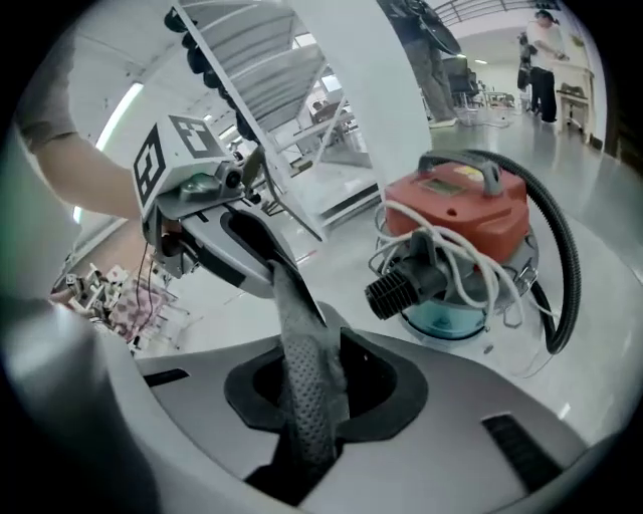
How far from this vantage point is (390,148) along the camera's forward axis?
535 millimetres

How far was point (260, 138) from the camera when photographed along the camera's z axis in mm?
560

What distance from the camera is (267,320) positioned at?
2.461 feet

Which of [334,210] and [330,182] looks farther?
[330,182]

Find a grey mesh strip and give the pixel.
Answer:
(290, 311)

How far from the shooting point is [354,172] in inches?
45.65

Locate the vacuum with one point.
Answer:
(458, 211)

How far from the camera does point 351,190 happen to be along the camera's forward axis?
92.9 cm

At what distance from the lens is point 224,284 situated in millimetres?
1184

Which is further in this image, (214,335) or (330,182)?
(330,182)

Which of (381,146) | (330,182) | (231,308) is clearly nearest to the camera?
(381,146)

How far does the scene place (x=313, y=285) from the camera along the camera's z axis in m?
0.795

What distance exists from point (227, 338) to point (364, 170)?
5.065 feet

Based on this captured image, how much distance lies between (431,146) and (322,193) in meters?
0.771

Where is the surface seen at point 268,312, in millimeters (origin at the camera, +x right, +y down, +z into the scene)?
(-329, 317, 783)

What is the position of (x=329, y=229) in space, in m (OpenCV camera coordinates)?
(0.009, -0.187, 1.060)

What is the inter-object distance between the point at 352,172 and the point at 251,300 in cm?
125.6

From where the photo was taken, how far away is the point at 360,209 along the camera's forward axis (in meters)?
1.065

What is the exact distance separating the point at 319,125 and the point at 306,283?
32.93 inches
